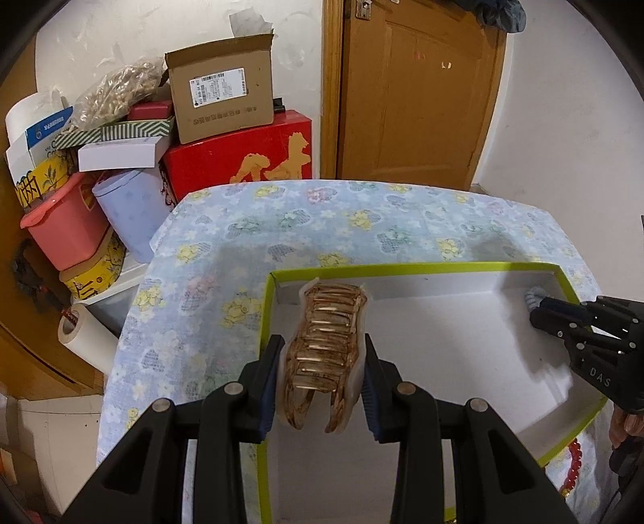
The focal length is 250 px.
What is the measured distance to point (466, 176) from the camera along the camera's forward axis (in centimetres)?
109.6

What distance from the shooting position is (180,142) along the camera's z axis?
18.45 inches

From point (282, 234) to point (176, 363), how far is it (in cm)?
14.2

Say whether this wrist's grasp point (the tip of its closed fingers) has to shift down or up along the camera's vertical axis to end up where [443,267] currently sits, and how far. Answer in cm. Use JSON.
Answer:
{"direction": "up", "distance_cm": 4.2}

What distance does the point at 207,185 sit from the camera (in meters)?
0.57

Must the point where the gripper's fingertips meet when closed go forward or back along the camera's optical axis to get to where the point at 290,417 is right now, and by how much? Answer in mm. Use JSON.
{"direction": "back", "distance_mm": 42}

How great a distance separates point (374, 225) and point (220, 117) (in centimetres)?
49.8

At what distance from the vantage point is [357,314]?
10.6 centimetres

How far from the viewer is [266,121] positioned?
52.5 centimetres

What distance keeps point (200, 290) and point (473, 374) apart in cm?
21.2

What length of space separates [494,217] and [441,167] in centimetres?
93.2

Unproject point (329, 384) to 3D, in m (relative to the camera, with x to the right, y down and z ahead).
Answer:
(0.004, 0.040, 0.087)

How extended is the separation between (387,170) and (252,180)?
571mm

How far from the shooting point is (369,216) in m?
0.24

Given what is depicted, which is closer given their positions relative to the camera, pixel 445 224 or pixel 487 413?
pixel 487 413

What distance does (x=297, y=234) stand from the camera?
223 mm

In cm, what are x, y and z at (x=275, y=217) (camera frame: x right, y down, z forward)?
(-4.3, -5.9, 23.9)

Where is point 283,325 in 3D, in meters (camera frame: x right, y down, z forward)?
(-0.022, 0.031, 0.154)

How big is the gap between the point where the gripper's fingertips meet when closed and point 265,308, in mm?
35

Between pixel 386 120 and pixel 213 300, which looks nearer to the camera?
pixel 213 300

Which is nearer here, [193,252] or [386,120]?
[193,252]

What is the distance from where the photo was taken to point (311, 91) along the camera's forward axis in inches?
24.45

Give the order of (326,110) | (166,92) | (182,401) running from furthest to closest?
(326,110) → (166,92) → (182,401)

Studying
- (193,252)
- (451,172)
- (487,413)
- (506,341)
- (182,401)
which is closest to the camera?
(487,413)

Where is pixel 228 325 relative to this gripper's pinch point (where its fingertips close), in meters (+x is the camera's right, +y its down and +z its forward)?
(-0.062, -0.001, 0.032)

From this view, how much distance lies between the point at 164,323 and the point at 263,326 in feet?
0.30

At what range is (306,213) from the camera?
0.24 m
